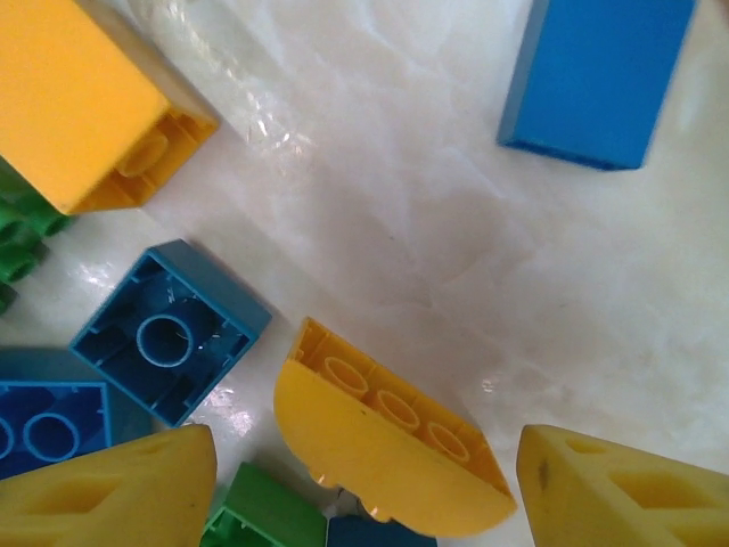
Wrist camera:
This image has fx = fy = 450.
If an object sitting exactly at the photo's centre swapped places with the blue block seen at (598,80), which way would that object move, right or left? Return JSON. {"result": "right"}
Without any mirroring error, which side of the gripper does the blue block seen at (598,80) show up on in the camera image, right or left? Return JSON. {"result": "right"}
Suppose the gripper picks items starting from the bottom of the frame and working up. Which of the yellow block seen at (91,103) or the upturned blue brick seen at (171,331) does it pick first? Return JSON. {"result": "the upturned blue brick"}
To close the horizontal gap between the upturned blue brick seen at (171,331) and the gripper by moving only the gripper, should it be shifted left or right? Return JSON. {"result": "left"}
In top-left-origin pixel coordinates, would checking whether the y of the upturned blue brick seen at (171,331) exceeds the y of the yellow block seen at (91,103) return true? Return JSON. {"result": "yes"}
